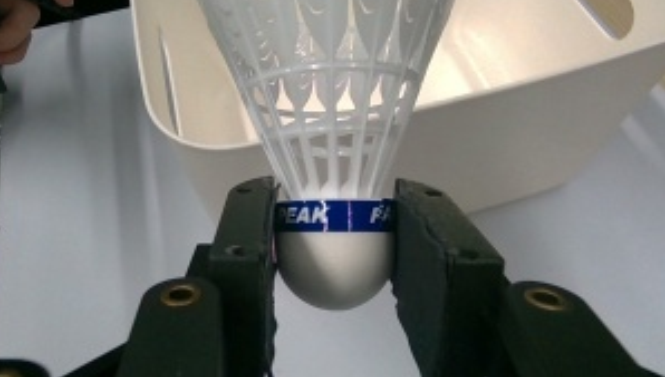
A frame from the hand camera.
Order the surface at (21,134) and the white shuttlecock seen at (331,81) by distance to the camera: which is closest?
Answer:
the white shuttlecock seen at (331,81)
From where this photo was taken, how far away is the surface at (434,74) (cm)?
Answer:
approximately 39.1 centimetres
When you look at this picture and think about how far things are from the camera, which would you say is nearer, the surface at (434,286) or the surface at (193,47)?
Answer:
the surface at (434,286)
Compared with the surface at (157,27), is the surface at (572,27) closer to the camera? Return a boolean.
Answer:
false
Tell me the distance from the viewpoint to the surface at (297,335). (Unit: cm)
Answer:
approximately 29.4 centimetres
